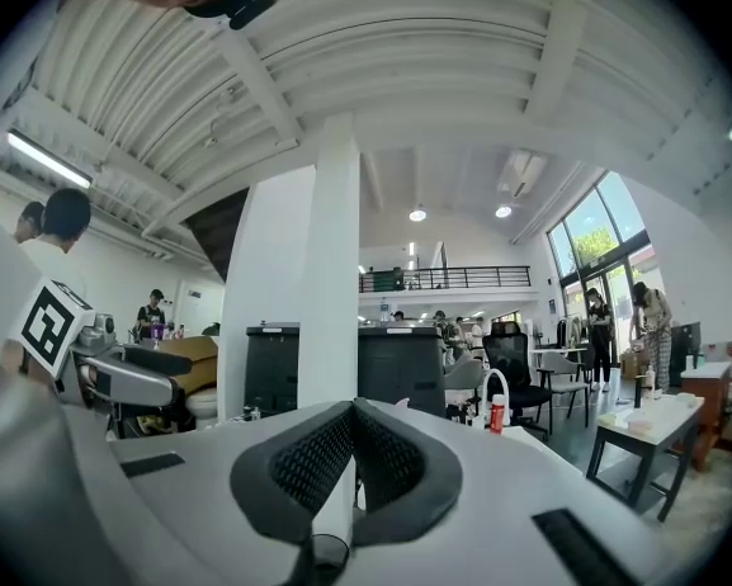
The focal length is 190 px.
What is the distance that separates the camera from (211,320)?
320.3 cm

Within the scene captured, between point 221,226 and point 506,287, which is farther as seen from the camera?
point 506,287

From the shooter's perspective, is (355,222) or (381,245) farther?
(381,245)

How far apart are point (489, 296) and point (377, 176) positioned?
4.954 m

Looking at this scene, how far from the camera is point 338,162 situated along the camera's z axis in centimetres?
100.9

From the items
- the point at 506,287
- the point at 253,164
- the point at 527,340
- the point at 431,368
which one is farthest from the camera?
the point at 506,287

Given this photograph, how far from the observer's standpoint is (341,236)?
0.870 meters

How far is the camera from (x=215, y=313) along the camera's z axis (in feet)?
10.857

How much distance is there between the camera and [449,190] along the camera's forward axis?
17.465 feet

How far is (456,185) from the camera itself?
514.4 centimetres

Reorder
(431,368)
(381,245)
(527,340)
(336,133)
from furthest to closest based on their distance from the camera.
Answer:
(381,245)
(527,340)
(336,133)
(431,368)

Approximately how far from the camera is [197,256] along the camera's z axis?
2.763m

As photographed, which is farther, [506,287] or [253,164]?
[506,287]

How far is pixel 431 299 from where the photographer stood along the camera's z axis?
5801 millimetres

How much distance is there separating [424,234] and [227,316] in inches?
252.52

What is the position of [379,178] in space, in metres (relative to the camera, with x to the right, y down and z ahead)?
(0.439, -3.385, 5.252)

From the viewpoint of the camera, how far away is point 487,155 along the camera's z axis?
4.005 meters

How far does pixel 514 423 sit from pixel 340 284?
203.2 cm

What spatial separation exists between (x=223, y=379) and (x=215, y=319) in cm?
313.2

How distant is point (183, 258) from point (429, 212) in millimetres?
6974

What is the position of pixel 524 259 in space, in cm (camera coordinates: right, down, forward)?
(550.1, -123.4, 566.3)

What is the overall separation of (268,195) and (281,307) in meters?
1.080

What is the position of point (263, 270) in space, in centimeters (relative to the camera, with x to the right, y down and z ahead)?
(-87.7, -20.0, 151.4)
